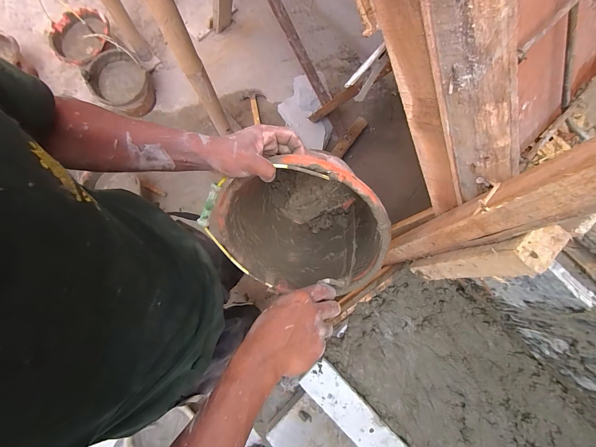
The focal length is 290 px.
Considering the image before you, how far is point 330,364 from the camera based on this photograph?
0.681 meters

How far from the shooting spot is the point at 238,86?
1642mm

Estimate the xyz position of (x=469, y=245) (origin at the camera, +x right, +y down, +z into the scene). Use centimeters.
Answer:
(23.5, 3.0, 40.0)

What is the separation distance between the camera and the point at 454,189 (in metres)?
0.442

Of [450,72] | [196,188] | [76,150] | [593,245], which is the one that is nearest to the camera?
[450,72]

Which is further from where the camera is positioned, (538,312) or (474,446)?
(474,446)

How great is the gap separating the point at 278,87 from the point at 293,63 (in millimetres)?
166

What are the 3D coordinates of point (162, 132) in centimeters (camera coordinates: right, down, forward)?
(-18.6, -12.5, 40.3)

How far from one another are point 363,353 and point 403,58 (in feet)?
1.940

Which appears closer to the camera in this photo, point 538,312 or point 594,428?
point 538,312

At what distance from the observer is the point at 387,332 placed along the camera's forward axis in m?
0.685

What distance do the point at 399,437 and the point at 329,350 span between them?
240mm

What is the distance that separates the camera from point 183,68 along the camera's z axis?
0.934 meters

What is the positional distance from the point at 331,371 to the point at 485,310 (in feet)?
1.160

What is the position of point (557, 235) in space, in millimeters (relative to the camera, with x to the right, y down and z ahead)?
(273, 13, 309)

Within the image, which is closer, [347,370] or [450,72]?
[450,72]

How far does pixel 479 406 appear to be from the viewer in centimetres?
65.4

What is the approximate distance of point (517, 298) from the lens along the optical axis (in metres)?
0.478

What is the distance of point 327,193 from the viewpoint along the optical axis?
2.160 ft

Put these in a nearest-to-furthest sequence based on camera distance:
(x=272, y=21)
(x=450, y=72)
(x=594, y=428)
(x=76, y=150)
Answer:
(x=450, y=72) → (x=76, y=150) → (x=594, y=428) → (x=272, y=21)

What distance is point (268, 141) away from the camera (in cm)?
42.2

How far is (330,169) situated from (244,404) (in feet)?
1.017

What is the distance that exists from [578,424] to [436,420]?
271 mm
